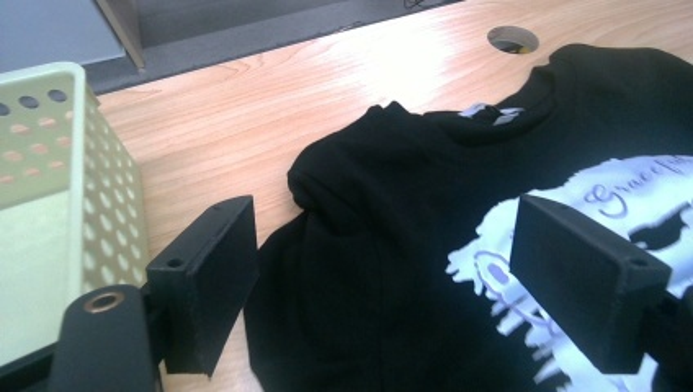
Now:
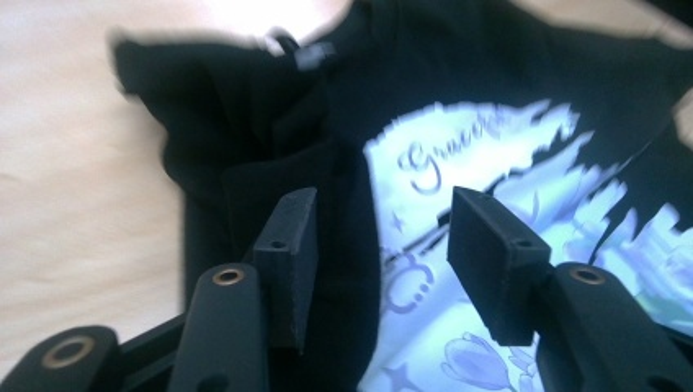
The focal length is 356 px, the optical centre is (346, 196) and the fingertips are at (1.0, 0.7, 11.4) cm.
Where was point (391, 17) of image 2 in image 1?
[571, 85]
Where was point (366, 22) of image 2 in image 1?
[550, 90]
